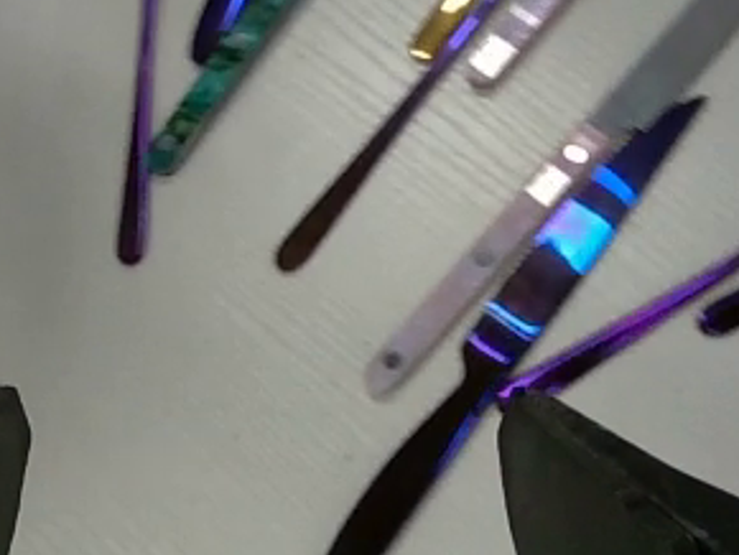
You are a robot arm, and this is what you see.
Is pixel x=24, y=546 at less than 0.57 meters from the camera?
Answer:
Yes
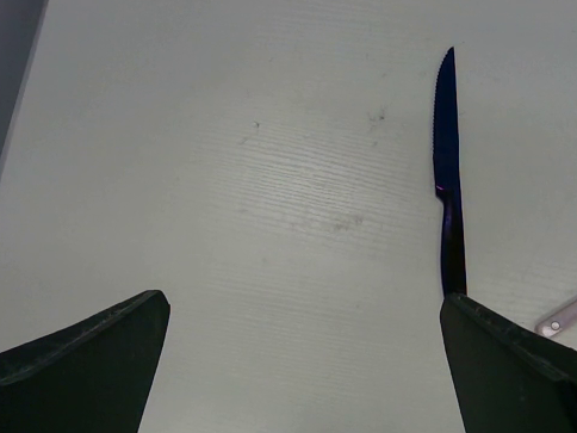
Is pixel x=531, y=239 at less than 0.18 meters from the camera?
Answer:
No
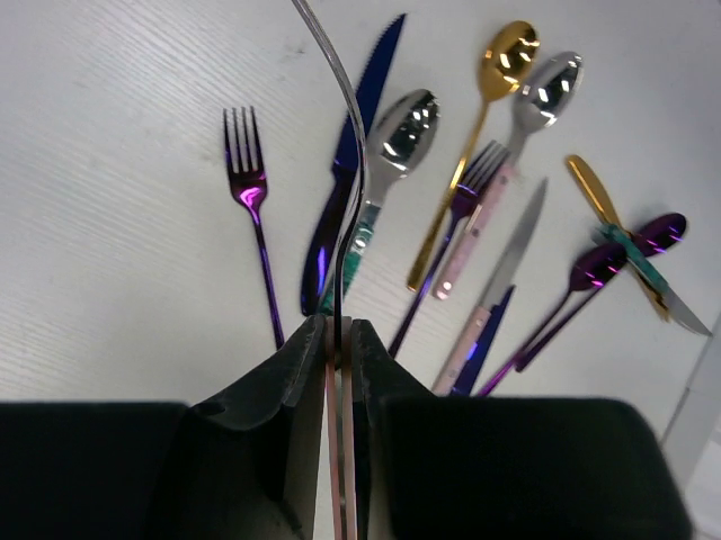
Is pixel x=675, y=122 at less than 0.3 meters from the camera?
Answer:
No
